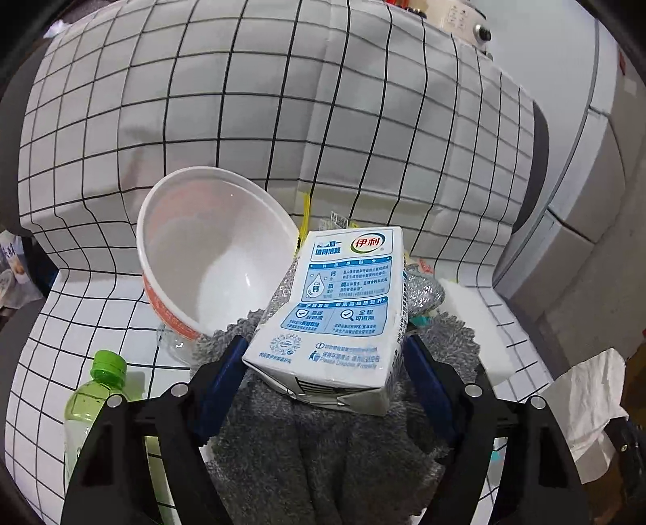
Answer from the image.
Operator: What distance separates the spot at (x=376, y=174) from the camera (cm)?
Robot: around 23.1 centimeters
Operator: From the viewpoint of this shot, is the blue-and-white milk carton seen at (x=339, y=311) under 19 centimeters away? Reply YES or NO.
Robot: YES
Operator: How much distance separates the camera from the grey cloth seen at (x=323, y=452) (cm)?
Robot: around 9.3 centimeters
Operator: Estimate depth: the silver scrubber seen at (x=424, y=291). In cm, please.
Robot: around 16.1 centimeters
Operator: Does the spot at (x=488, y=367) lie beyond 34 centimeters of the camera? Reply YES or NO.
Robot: NO
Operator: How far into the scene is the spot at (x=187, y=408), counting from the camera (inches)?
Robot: around 2.5 inches
